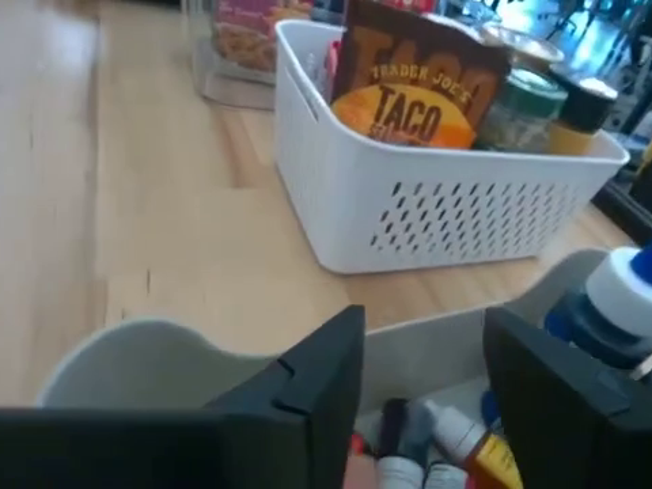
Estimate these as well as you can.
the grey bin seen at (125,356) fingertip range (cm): 7
